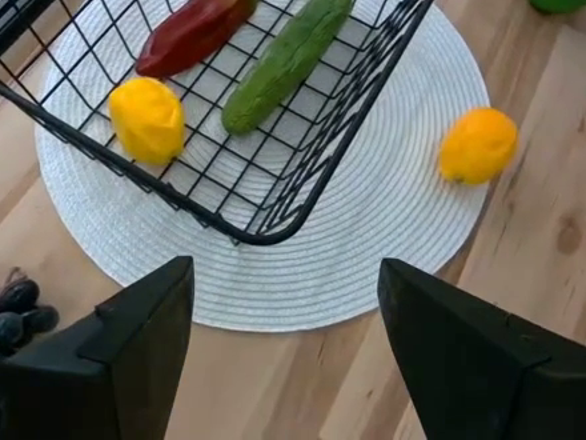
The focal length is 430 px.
breadth of the yellow fruit at (480, 142) (cm) = 4.5
depth at the yellow fruit at (480, 142) (cm) = 30.8
depth reading for the basket at (248, 182) (cm) = 33.0
